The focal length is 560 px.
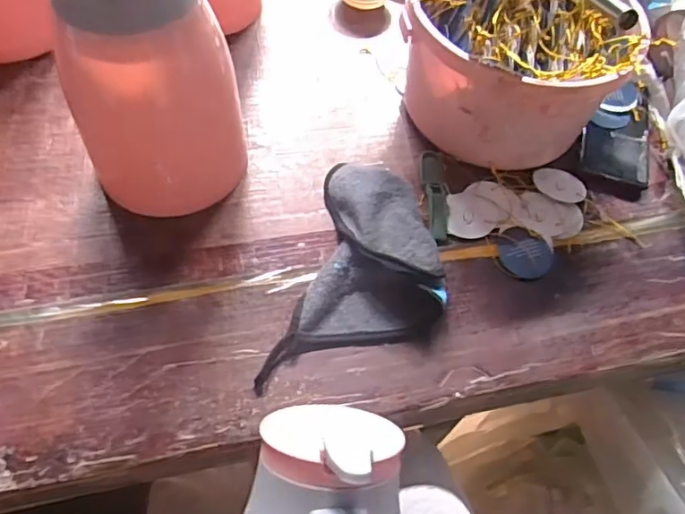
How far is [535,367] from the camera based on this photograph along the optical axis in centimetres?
46.0

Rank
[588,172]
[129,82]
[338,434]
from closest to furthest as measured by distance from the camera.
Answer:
1. [338,434]
2. [129,82]
3. [588,172]

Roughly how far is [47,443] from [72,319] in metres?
0.093

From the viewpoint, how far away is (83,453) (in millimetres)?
405

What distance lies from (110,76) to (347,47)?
328 mm

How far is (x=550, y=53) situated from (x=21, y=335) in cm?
49.5

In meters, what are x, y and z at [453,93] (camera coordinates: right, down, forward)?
(0.101, -0.148, 0.489)

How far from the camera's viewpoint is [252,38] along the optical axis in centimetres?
63.9

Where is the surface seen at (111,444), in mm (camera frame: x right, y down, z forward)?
(-161, 130, 409)

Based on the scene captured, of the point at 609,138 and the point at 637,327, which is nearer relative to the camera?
the point at 637,327

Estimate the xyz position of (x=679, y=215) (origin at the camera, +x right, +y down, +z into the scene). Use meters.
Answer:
(0.348, -0.043, 0.558)

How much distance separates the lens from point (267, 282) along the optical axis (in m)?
0.481

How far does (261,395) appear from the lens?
432mm

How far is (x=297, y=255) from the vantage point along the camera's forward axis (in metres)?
0.497

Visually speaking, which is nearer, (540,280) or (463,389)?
(463,389)

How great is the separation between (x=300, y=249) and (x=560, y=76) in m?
0.272

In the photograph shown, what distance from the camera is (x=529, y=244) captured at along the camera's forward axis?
512 millimetres

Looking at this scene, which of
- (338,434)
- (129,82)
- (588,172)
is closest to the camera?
(338,434)

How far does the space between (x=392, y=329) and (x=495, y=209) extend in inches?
6.39

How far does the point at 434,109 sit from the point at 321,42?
0.691 ft

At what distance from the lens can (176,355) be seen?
0.446 meters

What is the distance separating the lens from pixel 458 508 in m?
0.450

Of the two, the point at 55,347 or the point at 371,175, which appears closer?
the point at 55,347
